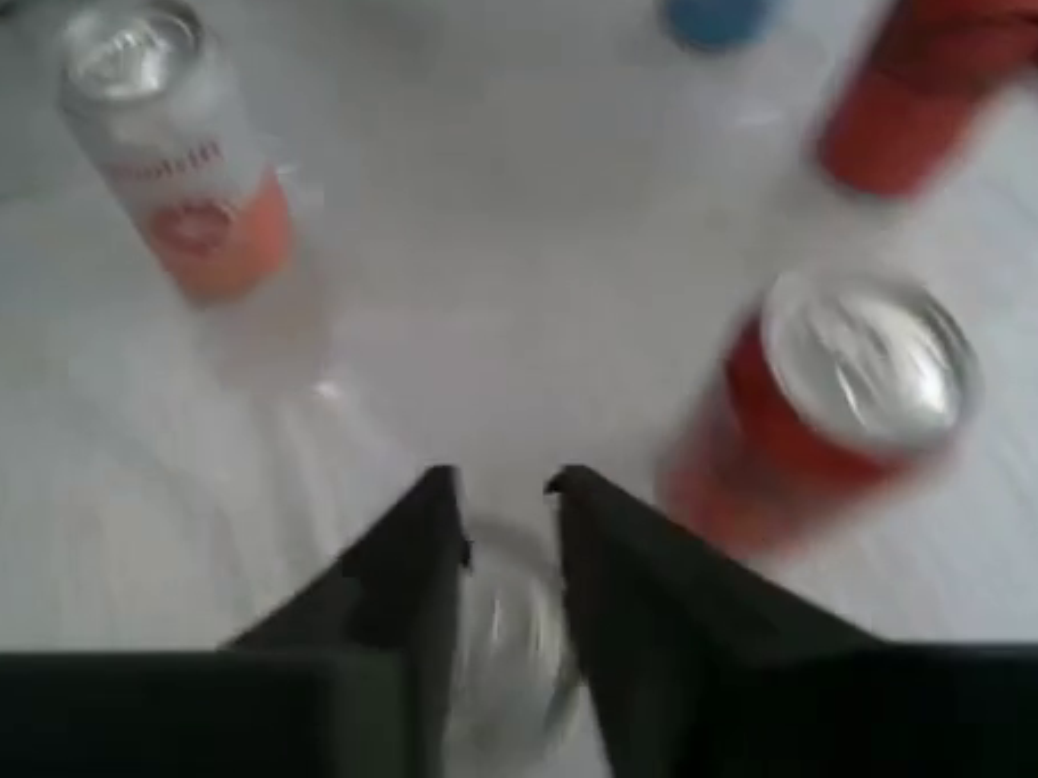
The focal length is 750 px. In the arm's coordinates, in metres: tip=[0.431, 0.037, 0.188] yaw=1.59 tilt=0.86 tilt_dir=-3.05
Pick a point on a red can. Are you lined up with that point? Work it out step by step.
Red can: at (836, 402)
Going straight down, the gripper lands at: (511, 665)
Error right in the image: about 0.084 m
Error up in the image: about 0.047 m
Image right, in the arm's axes = (cos(yaw), sin(yaw)) = (cos(1.59), sin(1.59)) = (-0.019, 1.000)
Image up, in the arm's axes = (-sin(yaw), cos(yaw)) = (-1.000, -0.019)
Move = error right * image right + error up * image up = 0.084 * (-0.019, 1.000) + 0.047 * (-1.000, -0.019) = (-0.049, 0.083) m
Goal = tip + move = (0.431, 0.037) + (-0.049, 0.083) = (0.382, 0.120) m
Length of the move = sqrt((-0.049)^2 + 0.083^2) = 0.096 m
Lined up (within 0.02 m)? 0.096 >= 0.02, so no
